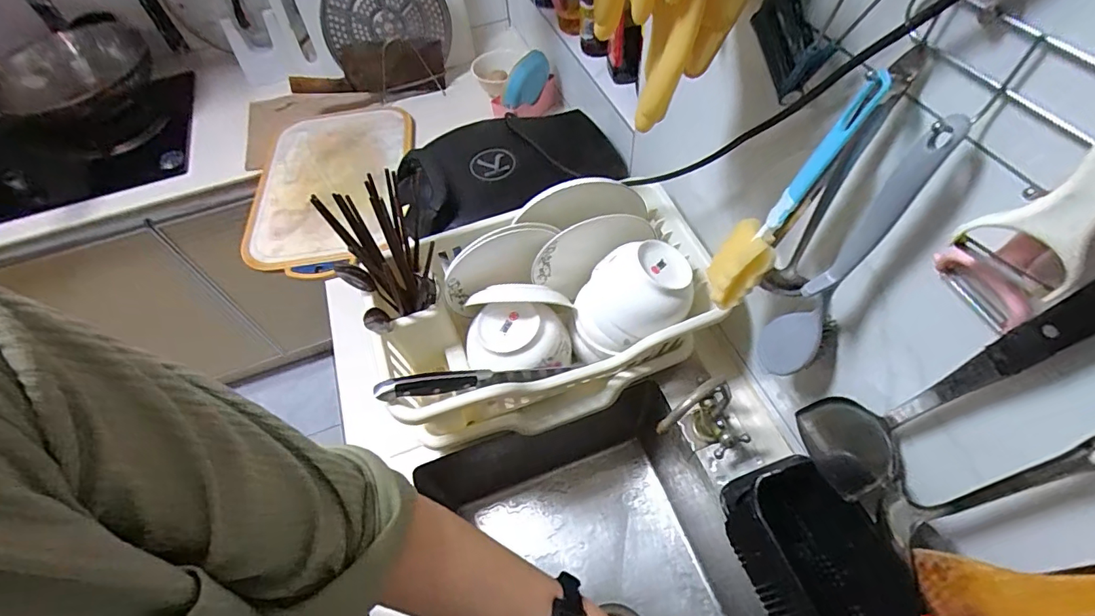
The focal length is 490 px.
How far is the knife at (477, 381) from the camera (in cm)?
55.4
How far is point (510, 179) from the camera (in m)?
0.81
